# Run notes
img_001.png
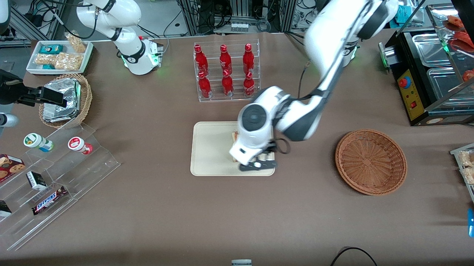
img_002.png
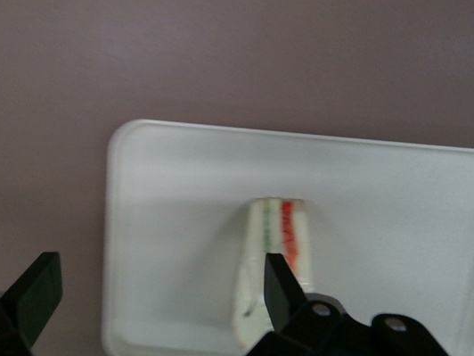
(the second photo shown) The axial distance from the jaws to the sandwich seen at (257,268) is 13 cm.
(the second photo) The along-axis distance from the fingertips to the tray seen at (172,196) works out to 17 cm.
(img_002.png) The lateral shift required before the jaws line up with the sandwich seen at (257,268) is 7 cm to the right.
